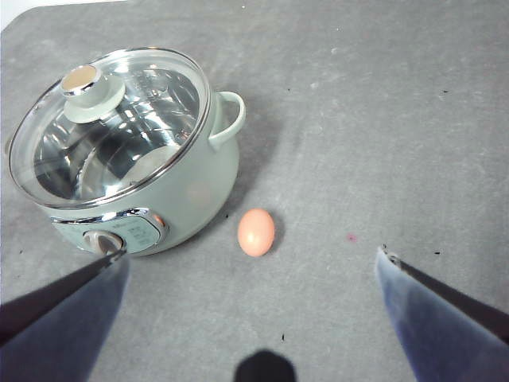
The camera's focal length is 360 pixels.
### Across the image, toward the lid, which way does the egg need to go? Left or right?
(A) left
(B) right
A

### Is the pot at pixel x=124, y=151 at a distance of more than 600 millimetres from the gripper's fingertips, in a straight line?
(A) No
(B) Yes
A

